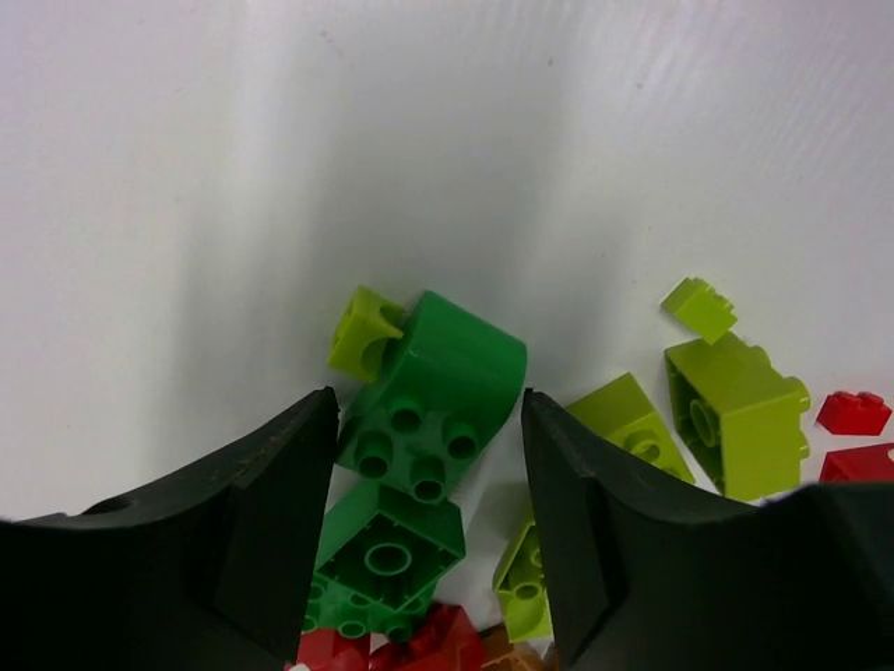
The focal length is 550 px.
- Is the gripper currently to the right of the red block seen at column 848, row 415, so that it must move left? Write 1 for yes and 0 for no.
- 0
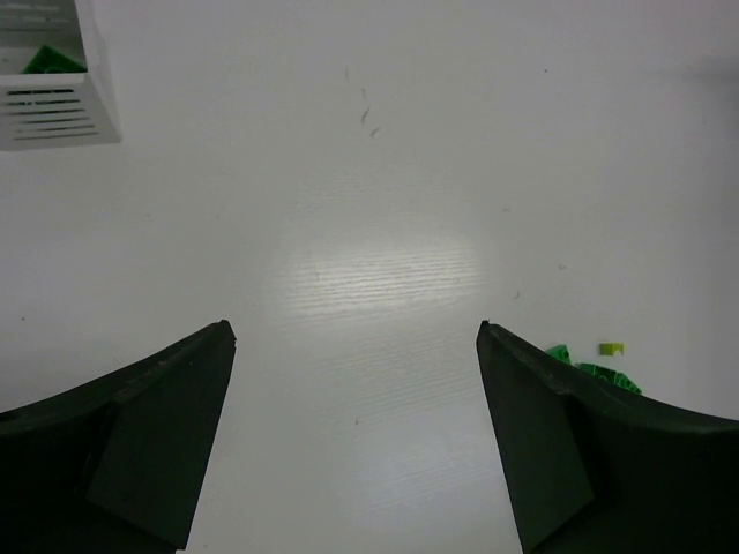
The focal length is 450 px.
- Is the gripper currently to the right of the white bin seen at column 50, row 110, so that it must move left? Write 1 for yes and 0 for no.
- 1
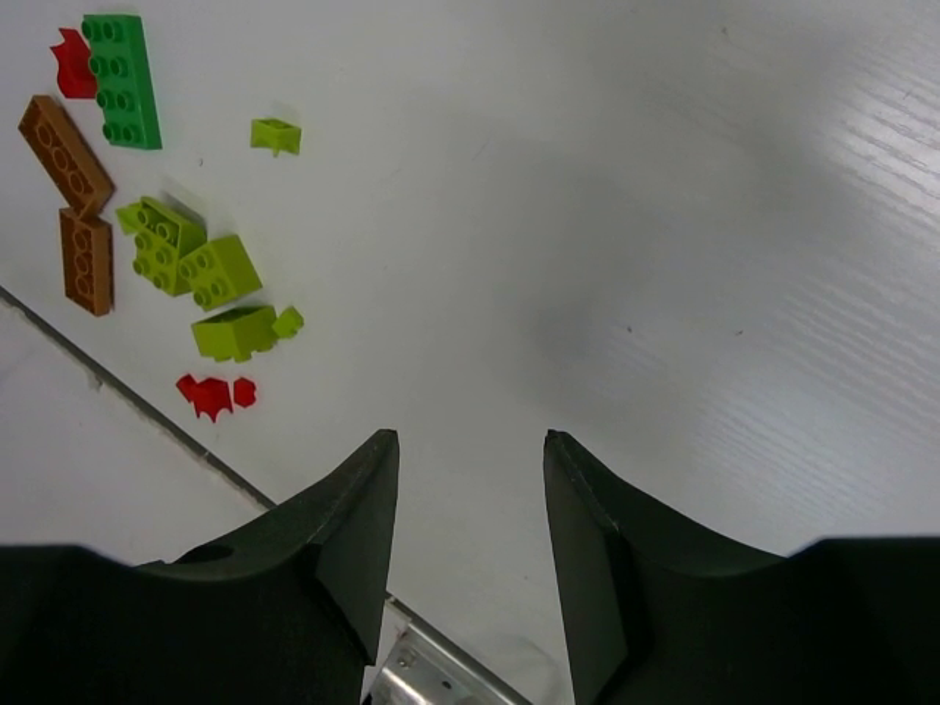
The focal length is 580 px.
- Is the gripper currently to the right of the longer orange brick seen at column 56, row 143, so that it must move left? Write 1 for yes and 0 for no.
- 1
